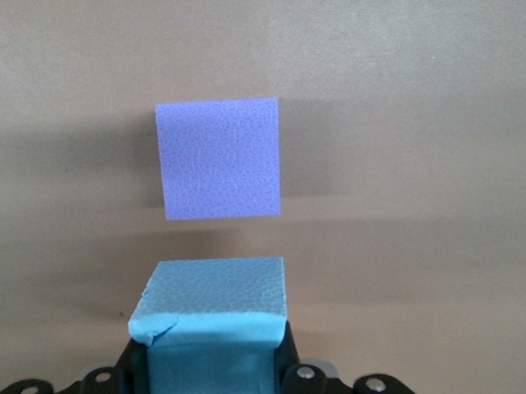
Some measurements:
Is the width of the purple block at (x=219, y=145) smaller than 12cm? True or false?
true
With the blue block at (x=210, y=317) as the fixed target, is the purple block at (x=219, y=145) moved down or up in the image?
down
